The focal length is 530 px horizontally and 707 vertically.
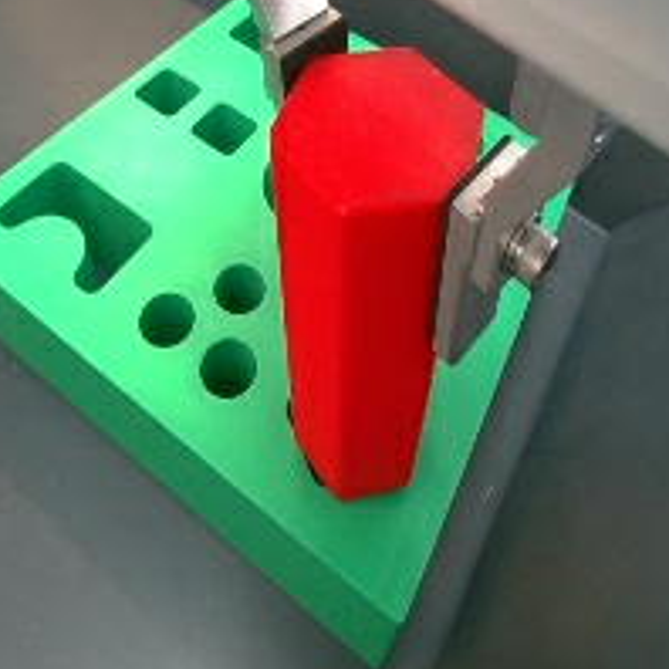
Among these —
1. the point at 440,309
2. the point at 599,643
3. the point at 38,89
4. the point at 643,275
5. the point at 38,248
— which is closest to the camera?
the point at 440,309

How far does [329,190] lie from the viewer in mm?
119

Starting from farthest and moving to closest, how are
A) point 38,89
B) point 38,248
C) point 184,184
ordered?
point 38,89 → point 184,184 → point 38,248

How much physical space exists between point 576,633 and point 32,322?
0.227 m

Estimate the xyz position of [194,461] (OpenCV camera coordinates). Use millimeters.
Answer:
(-52, 35, 197)

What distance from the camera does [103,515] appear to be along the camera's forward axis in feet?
0.747

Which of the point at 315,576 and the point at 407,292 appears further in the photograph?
the point at 315,576

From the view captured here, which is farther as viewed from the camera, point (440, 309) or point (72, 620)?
point (72, 620)

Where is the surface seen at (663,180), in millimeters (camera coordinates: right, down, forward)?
(205, -72, 317)

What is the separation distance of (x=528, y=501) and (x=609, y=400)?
54mm

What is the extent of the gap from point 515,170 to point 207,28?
0.273 metres

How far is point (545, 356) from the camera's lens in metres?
0.290

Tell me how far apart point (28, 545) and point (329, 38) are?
192 millimetres

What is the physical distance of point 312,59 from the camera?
0.146m

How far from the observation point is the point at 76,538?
8.75 inches

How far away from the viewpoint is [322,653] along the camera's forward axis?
0.683 feet

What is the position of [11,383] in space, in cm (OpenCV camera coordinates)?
(-15.3, 1.8, 25.5)

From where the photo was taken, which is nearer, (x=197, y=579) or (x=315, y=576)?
(x=315, y=576)

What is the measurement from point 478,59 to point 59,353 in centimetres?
29.3

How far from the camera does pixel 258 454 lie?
0.193 m

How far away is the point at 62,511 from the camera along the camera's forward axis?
0.746 feet

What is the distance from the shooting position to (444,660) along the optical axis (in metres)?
0.202

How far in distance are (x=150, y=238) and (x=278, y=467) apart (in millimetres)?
104
